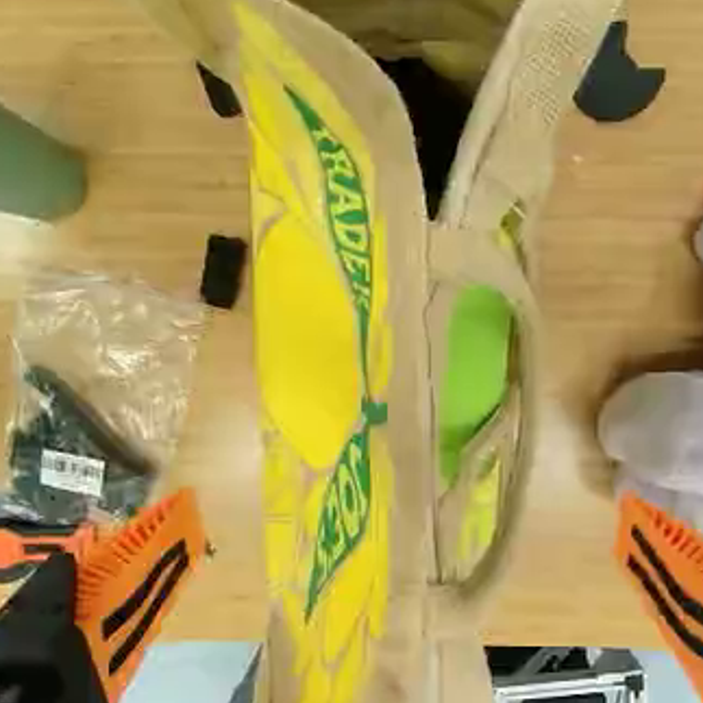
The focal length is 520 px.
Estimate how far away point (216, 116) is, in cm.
45.3
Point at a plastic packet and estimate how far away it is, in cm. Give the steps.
Position in the image: (105, 344)
Endpoints: (70, 523), (117, 279)
Span in the image = √((117 − 70)² + (523 − 279)²) = 248 px
Actual span ≈ 22.8 cm
Distance = focal length × actual span ÷ span in the image = 520 × 22.8 ÷ 248 = 47.8 cm
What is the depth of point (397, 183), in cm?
18.9
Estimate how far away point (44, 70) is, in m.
0.448
